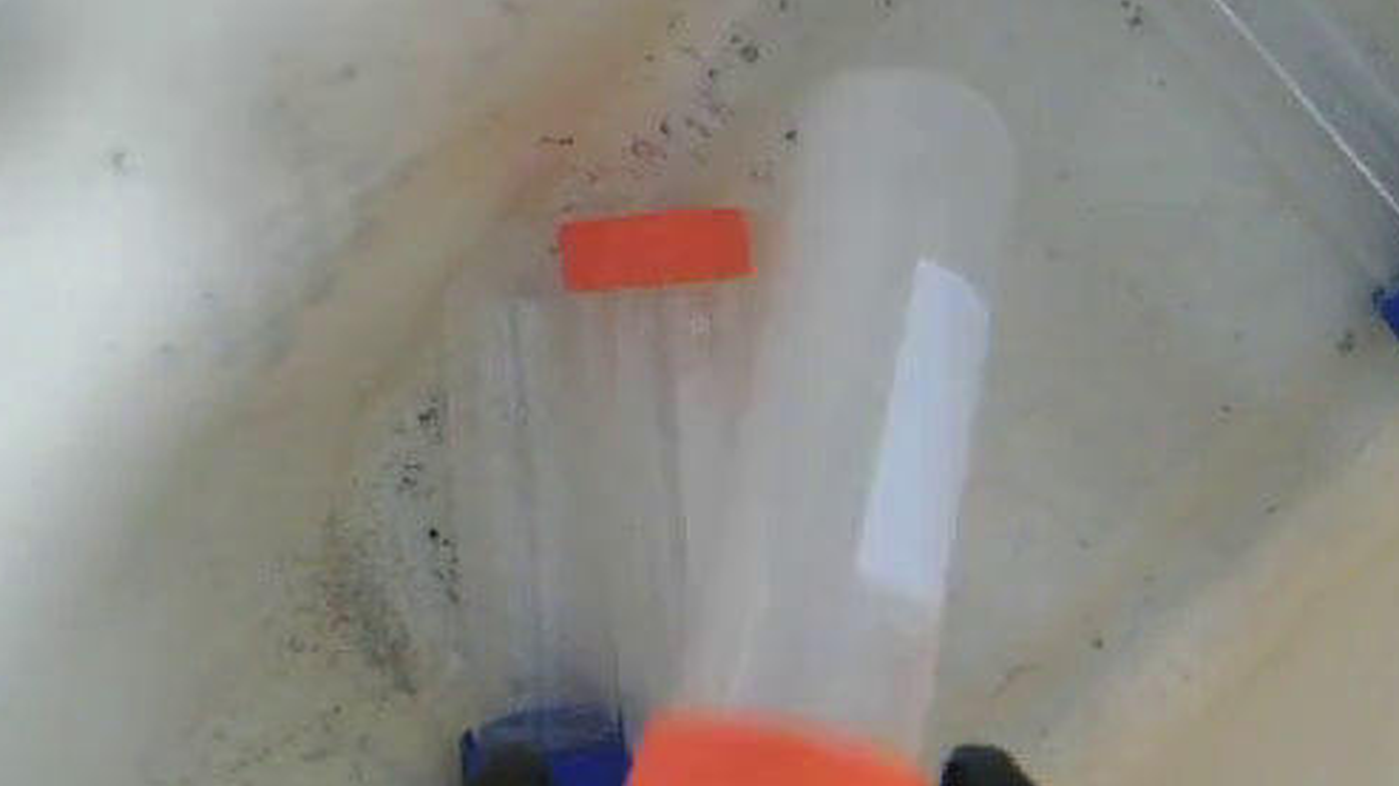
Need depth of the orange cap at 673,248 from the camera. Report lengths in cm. ~26.4 centimeters
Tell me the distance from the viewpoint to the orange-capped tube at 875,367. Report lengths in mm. ~250 millimeters
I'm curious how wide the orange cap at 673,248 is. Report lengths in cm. ~1.3 centimeters
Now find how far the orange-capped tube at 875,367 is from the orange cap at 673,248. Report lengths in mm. ~46 millimeters
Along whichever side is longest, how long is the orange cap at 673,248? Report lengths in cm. ~3.6 centimeters
